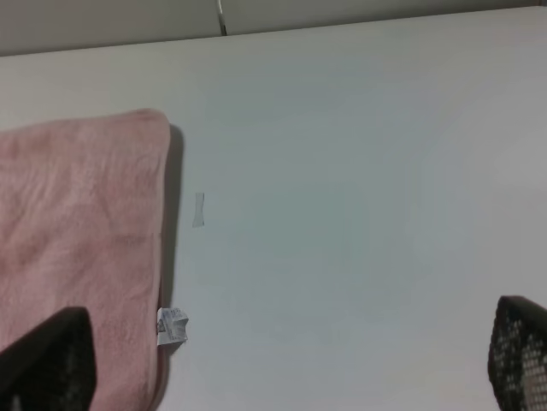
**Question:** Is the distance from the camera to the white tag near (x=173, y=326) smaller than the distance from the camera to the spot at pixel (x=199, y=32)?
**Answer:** Yep

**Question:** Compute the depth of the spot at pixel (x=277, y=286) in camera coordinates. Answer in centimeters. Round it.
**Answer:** 42 cm

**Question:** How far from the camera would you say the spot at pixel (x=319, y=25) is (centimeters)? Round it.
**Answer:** 66 cm

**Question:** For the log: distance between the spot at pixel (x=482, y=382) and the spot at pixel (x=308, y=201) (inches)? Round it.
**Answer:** 8 in

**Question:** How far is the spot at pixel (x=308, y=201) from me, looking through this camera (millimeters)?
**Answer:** 475 mm

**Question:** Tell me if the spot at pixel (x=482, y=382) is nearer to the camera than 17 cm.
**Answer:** Nope

